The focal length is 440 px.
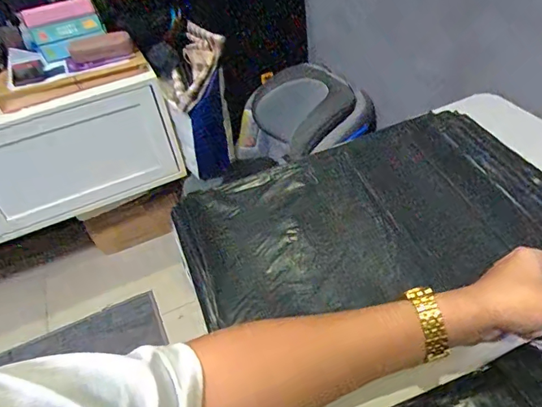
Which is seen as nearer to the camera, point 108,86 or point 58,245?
point 108,86

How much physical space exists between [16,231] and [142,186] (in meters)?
0.376

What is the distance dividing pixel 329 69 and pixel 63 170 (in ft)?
2.814

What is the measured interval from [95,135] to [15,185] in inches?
10.09

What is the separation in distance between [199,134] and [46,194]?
47.3 cm

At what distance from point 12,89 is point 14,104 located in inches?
1.69

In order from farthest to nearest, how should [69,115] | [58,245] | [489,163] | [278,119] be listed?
1. [58,245]
2. [278,119]
3. [69,115]
4. [489,163]

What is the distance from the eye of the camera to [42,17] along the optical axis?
4.038 feet

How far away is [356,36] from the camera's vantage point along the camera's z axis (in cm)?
126.0

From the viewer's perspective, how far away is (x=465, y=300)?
38.0 centimetres

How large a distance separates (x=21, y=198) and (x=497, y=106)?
3.999 feet

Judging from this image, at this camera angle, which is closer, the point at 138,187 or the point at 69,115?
the point at 69,115

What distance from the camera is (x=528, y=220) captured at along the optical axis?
0.549 metres

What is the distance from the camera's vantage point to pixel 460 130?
0.658m

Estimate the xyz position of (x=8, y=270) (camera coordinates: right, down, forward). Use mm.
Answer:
(-926, 238, 1572)

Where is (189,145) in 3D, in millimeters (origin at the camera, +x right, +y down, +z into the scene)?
(-254, -182, 1364)

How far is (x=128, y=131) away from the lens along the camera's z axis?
1.270 metres

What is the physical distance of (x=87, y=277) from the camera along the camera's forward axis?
63.88 inches

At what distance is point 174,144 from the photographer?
4.480ft

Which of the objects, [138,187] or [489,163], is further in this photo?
[138,187]

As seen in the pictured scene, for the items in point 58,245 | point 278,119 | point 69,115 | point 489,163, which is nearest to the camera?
point 489,163

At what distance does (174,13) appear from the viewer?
126.2cm

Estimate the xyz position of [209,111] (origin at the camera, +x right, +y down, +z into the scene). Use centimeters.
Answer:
(-17.7, -26.8, 127.3)
